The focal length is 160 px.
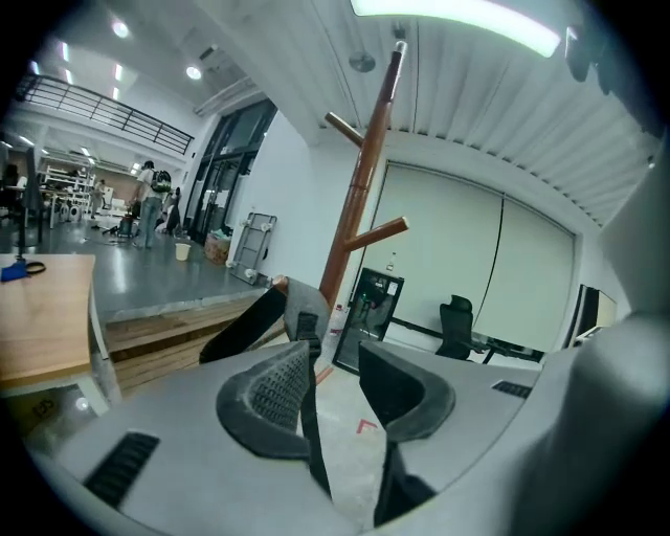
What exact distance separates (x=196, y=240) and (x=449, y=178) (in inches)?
225.97

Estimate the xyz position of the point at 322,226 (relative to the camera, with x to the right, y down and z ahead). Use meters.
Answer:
(-0.172, -0.541, 2.092)

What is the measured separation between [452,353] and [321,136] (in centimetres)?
328.6

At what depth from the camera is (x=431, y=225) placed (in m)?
1.83

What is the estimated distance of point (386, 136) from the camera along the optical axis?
1697 mm

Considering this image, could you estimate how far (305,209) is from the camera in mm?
2170

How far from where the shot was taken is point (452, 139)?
1.39 metres

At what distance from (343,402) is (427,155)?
286.6cm

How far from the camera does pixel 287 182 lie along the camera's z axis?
7.463 feet

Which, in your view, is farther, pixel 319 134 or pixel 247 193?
pixel 247 193

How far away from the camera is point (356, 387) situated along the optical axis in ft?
4.24

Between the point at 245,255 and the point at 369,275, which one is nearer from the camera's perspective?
the point at 369,275

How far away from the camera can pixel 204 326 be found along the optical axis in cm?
113.2

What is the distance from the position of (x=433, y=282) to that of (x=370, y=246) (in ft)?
3.13

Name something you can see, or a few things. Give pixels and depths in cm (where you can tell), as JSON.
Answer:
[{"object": "thin black strap", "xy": [304, 403]}, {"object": "coat rack", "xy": [361, 178], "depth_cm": 21.8}]

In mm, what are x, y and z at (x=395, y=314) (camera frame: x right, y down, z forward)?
(783, 634, 1960)

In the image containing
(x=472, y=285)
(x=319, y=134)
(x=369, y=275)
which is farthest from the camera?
(x=319, y=134)

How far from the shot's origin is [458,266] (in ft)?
5.66
